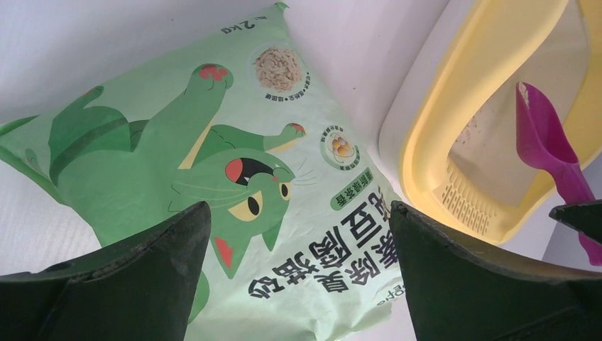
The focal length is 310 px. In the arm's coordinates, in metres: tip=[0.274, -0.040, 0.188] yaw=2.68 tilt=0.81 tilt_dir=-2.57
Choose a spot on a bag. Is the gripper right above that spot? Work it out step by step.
Bag: pixel (216, 128)
Spot straight below the gripper: (248, 176)
Gap right in the picture ≈ -0.016 m
Gap up in the picture ≈ 0.034 m
Picture right, in the arm's axes = (cos(yaw), sin(yaw)) = (cos(2.68), sin(2.68)) = (-0.895, 0.445)
Picture up, in the arm's axes = (-sin(yaw), cos(yaw)) = (-0.445, -0.895)
Move = gap right * picture right + gap up * picture up = -0.016 * (-0.895, 0.445) + 0.034 * (-0.445, -0.895) = (-0.001, -0.038) m
Target = tip + move = (0.274, -0.040) + (-0.001, -0.038) = (0.273, -0.078) m
Length of the move = sqrt((-0.001)^2 + (-0.038)^2) = 0.038 m
Lined up (within 0.02 m)? 0.038 >= 0.02, so no
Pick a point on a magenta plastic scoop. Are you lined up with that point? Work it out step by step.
Magenta plastic scoop: pixel (544, 149)
Spot straight below the gripper: (248, 176)
Gap right in the picture ≈ 0.352 m
Gap up in the picture ≈ -0.002 m
Picture right, in the arm's axes = (cos(yaw), sin(yaw)) = (cos(2.68), sin(2.68)) = (-0.895, 0.445)
Picture up, in the arm's axes = (-sin(yaw), cos(yaw)) = (-0.445, -0.895)
Move = gap right * picture right + gap up * picture up = 0.352 * (-0.895, 0.445) + (-0.002) * (-0.445, -0.895) = (-0.314, 0.158) m
Target = tip + move = (0.274, -0.040) + (-0.314, 0.158) = (-0.040, 0.118) m
Length of the move = sqrt((-0.314)^2 + 0.158^2) = 0.352 m
Lined up (within 0.02 m)? 0.352 >= 0.02, so no
